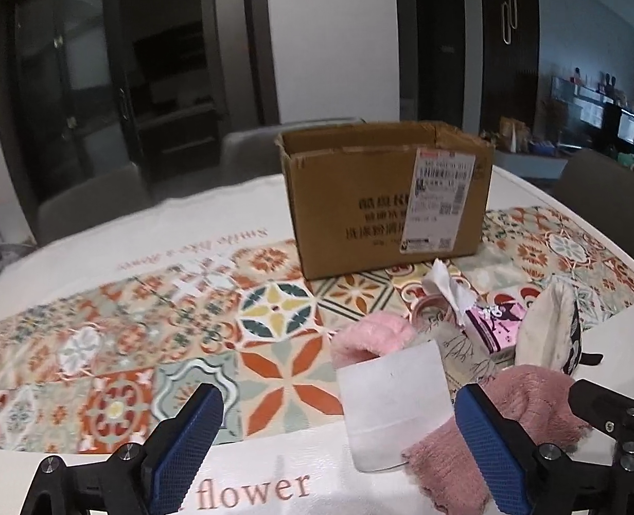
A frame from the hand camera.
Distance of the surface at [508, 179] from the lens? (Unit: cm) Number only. 63.4
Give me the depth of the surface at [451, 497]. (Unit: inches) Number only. 5.9
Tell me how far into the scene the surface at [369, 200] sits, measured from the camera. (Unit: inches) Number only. 12.7
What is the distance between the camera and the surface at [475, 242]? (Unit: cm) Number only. 37.4
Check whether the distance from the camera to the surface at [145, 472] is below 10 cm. Yep
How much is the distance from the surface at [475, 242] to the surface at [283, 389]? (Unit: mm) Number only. 297
